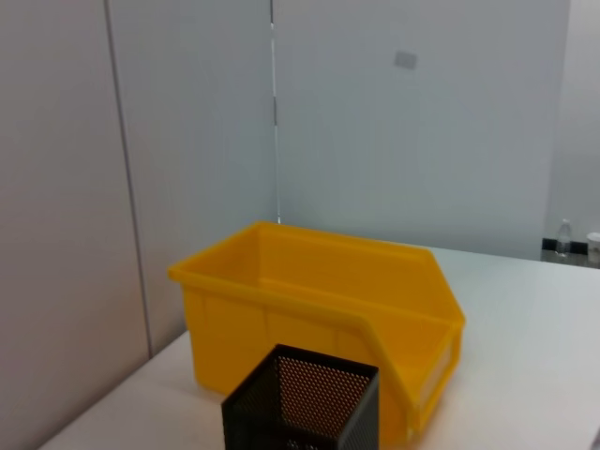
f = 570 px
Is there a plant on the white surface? No, there is no plant on the white surface.
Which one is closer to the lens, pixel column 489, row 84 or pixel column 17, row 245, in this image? pixel column 17, row 245
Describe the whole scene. A yellow plastic bin with a low, cut-away front sits on a white surface, with a black mesh container in front of it. Pale grey panels stand behind and to the left. A clear bottle and a small white item are visible in the background at the right.
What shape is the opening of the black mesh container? Its opening is roughly square.
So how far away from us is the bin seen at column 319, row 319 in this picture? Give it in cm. 41.5 cm
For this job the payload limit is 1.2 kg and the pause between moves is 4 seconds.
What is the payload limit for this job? 1.2 kg
